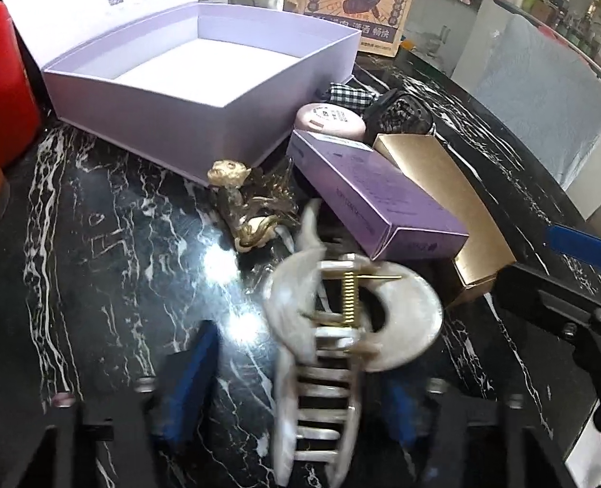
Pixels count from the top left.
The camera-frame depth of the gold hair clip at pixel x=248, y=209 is 13 centimetres.
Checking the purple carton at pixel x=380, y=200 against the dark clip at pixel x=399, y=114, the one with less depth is the purple carton.
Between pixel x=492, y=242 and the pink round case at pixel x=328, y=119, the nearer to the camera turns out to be pixel x=492, y=242.
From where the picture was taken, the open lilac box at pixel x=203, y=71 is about 25 centimetres away.
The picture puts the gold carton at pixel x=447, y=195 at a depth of 14 centimetres.
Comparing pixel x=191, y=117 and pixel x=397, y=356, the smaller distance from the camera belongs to pixel x=397, y=356.
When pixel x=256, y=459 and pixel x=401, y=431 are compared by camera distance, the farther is pixel x=256, y=459.
